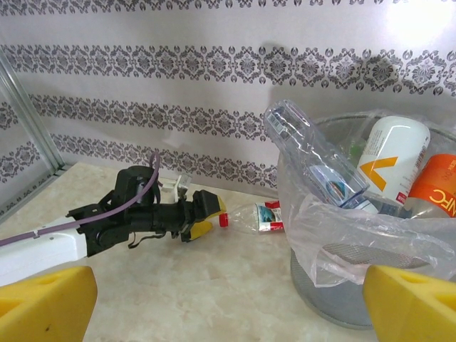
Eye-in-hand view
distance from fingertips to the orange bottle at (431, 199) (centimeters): 34.5
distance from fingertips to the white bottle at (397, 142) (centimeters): 32.2
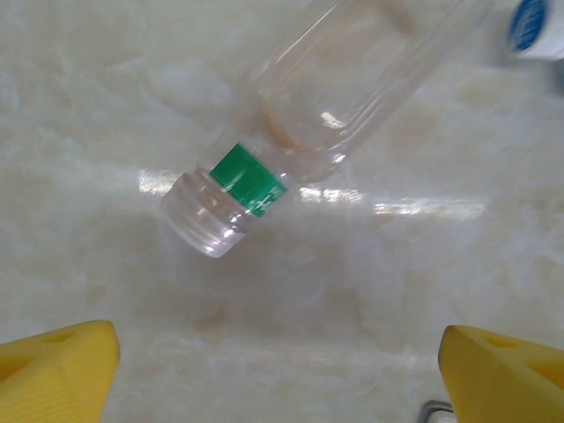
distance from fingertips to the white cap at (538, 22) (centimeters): 18.0
